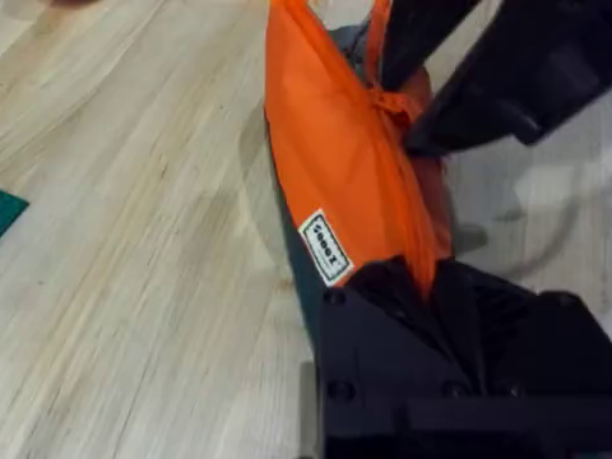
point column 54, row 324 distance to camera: 0.260 m
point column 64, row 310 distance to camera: 0.264 m
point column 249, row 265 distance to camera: 0.279 m
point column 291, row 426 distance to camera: 0.234 m
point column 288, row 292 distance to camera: 0.271 m
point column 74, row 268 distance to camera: 0.277 m
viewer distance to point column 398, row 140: 0.216 m
